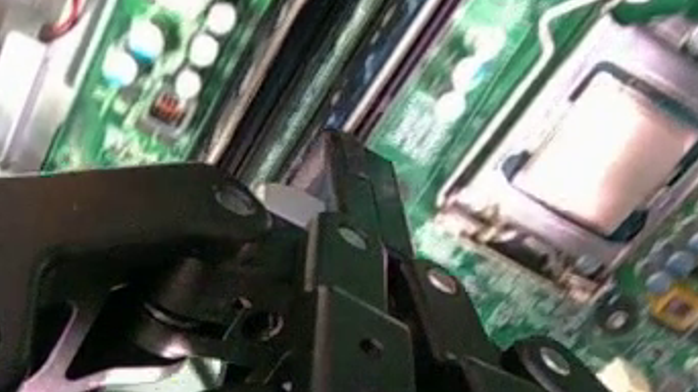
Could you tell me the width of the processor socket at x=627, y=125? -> 5.6 cm
